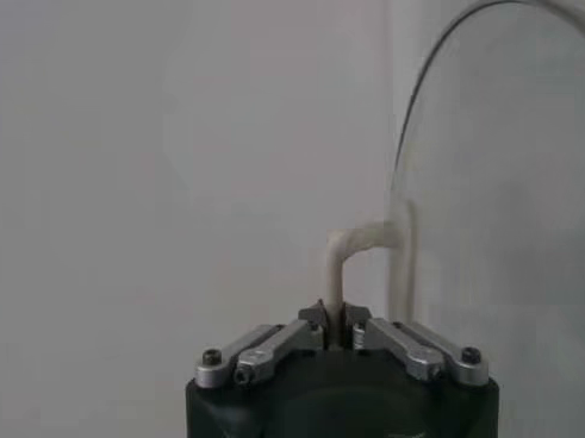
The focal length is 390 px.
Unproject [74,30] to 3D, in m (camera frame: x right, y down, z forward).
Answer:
(-0.256, -0.222, 0.472)

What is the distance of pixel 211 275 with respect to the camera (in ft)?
1.655

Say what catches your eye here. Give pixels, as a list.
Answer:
- glass lid (546, 238)

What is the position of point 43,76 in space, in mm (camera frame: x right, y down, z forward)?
(-295, -169, 476)

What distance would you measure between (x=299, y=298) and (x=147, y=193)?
0.761 ft

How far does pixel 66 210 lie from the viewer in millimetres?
493

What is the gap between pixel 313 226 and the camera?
0.498 m

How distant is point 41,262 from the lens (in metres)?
0.500

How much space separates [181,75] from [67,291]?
1.002 ft

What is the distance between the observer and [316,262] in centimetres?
50.1

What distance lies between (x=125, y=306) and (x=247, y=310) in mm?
155

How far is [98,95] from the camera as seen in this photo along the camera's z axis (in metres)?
0.478

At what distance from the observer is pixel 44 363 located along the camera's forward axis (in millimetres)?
516

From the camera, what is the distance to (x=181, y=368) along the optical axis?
517 mm

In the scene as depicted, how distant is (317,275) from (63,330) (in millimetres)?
333
